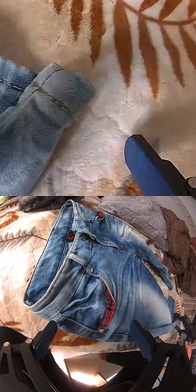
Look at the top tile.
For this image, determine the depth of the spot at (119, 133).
about 0.129 meters
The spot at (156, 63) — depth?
about 0.137 meters
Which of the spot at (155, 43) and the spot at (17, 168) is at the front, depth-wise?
the spot at (17, 168)
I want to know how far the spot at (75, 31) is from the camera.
about 0.143 meters
